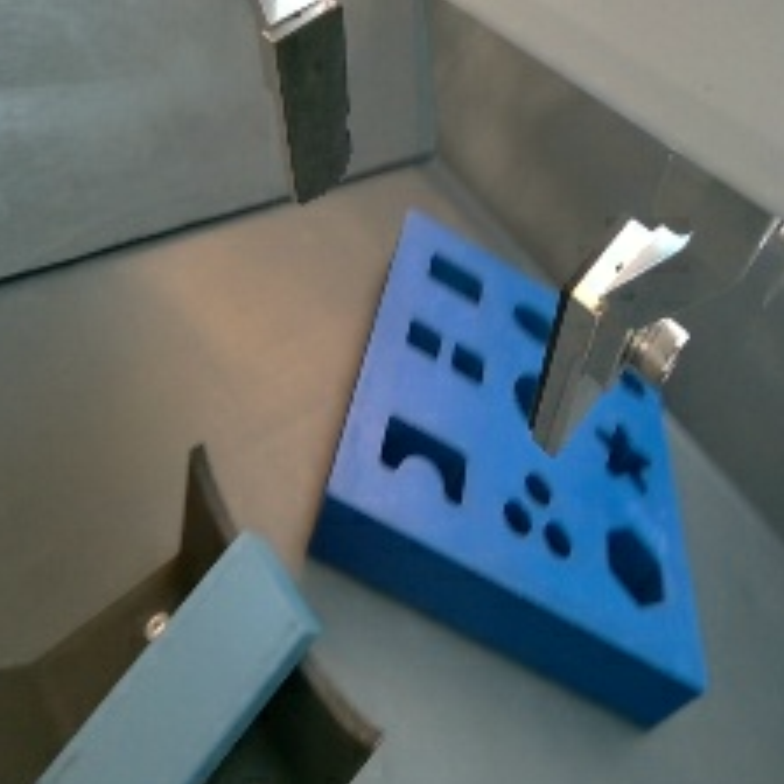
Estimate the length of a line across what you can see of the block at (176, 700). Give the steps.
Actual size ≈ 4.3 cm
Edges: (135, 667), (230, 744)
Size in pixels = sqrt((230 - 135)^2 + (744 - 667)^2) = 122 px
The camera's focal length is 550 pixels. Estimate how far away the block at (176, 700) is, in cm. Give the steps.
Depth = focal length * actual size / size in pixels = 550 * 4.3 / 122 = 19.4 cm
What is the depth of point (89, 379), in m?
0.322
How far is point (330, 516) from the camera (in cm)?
29.2
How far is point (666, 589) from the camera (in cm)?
33.3
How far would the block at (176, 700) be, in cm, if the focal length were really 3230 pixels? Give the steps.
Depth = focal length * actual size / size in pixels = 3230 * 4.3 / 122 = 113.8 cm
